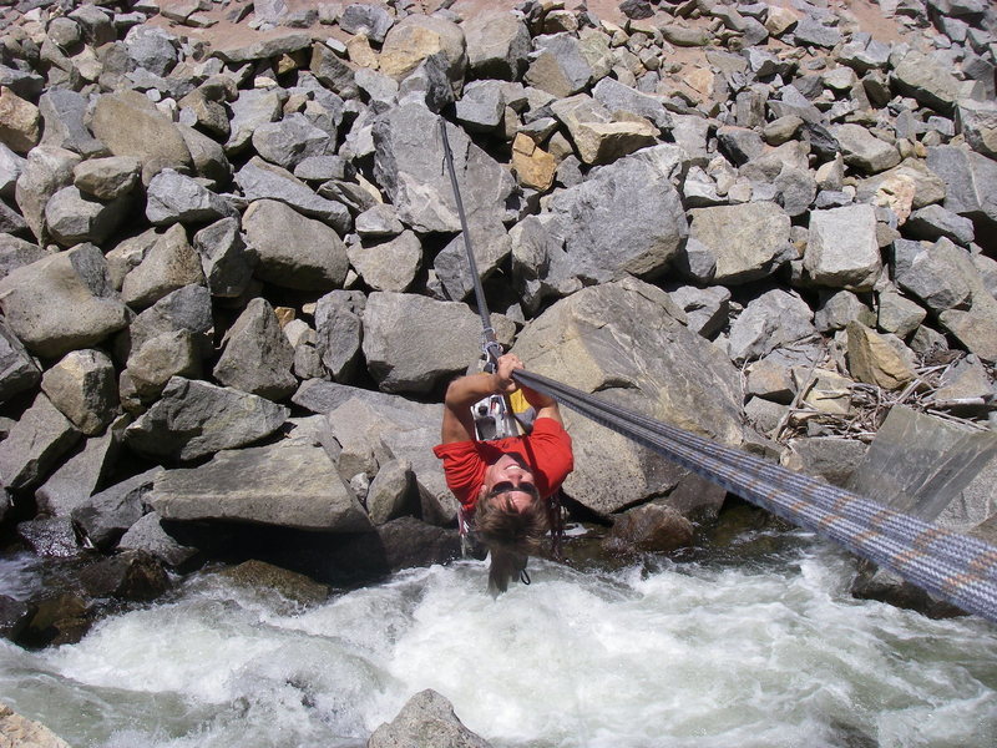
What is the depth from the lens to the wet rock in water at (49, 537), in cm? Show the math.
Opposite edges: (19, 536), (77, 536)
True span parallel to the image plane ≈ 35.4 cm
Apparent span = 77 - 19 = 58 px
Focal length ≈ 770 px
Depth = focal length * true span / apparent span = 770 * 35.4 / 58 = 470.0 cm
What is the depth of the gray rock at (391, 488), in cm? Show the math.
Opposite edges: (396, 459), (376, 525)
True span parallel to the image plane ≈ 41.9 cm
Apparent span = sqrt((396 - 376)^2 + (525 - 459)^2) = 69 px
Depth = focal length * true span / apparent span = 770 * 41.9 / 69 = 467.6 cm
